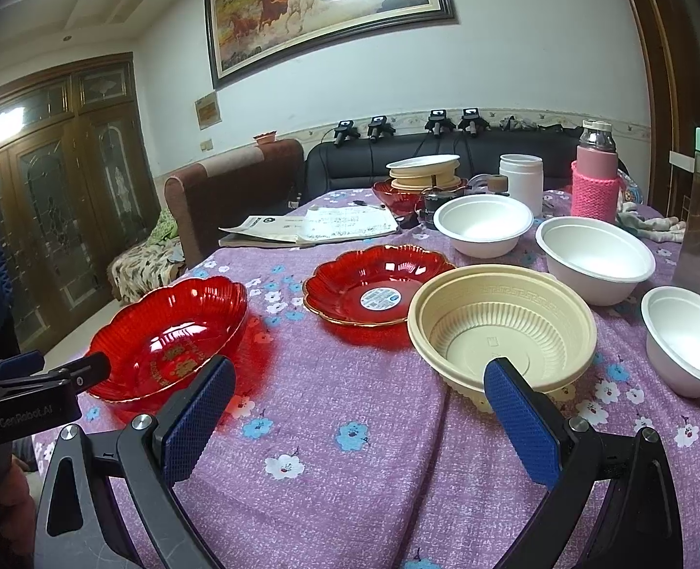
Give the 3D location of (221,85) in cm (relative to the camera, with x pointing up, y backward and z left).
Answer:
(158.0, -187.0, 104.1)

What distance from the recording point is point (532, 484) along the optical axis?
121 mm

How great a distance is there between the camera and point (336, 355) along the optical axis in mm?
250

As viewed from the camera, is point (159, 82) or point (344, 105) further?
point (159, 82)

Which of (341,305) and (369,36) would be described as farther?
(369,36)

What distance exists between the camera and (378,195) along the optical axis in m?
0.57

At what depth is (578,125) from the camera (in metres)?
1.11

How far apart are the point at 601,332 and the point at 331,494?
261 millimetres

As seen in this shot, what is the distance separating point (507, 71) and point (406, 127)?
27.62 inches

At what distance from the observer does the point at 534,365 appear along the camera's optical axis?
20.0 cm

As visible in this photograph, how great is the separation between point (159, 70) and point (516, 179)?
3.37 m

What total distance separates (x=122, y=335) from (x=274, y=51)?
7.026 feet

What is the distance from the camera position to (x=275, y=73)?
5.520ft

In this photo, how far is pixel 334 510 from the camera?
0.13 meters

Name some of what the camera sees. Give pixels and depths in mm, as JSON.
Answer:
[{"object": "beige bowl", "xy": [503, 323], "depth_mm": 245}]

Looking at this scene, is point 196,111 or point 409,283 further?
point 196,111

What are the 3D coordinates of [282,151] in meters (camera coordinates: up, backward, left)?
(0.816, -1.702, 0.421)

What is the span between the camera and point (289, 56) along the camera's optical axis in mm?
1581
